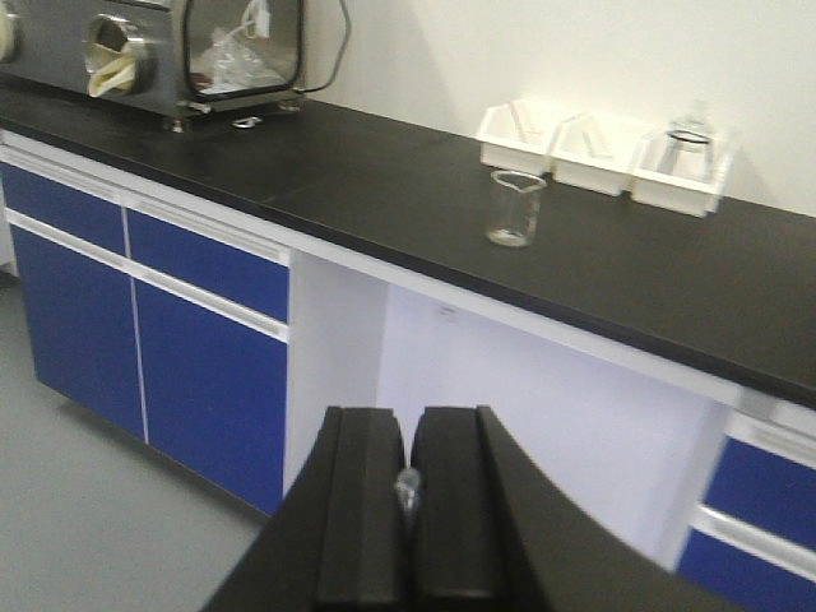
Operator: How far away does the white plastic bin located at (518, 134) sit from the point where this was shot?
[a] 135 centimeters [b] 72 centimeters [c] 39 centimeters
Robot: a
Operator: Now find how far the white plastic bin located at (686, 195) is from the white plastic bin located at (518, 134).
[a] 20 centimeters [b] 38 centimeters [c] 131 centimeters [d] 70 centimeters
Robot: b
